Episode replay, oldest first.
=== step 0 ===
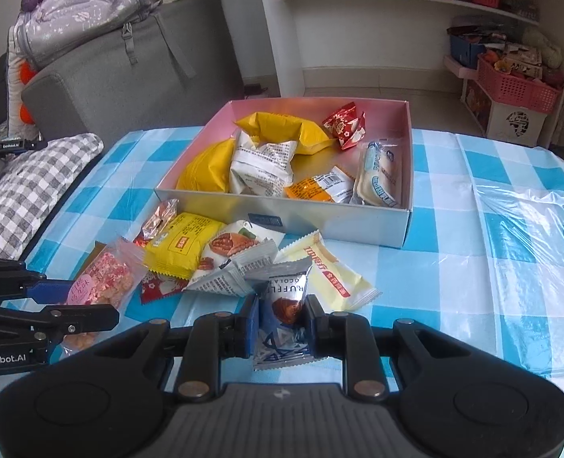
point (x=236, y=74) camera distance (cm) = 108
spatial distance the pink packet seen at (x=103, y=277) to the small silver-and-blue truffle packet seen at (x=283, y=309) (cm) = 12
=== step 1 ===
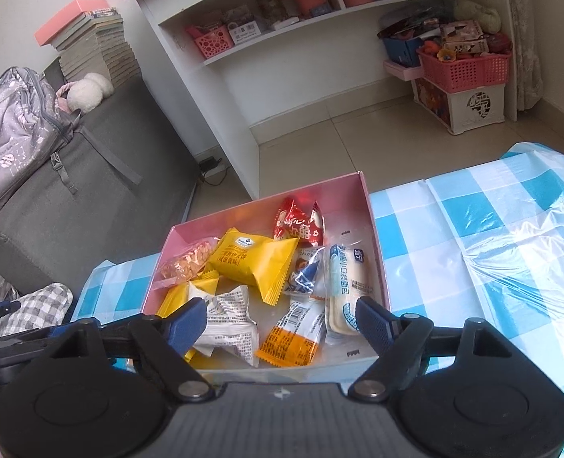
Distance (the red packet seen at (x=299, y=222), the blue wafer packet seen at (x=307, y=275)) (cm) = 6
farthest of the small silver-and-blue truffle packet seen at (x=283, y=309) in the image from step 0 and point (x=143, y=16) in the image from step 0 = point (x=143, y=16) in the image from step 0
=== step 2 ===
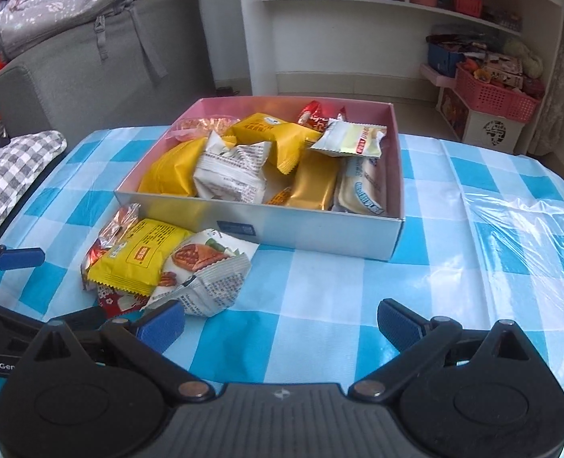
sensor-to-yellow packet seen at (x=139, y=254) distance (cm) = 20
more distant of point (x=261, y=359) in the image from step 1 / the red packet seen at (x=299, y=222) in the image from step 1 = red packet seen at (x=299, y=222) in the image from step 1
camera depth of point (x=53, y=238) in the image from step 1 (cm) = 46
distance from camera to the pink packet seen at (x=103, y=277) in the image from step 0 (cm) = 17
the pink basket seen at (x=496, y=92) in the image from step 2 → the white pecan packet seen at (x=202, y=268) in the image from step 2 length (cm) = 97
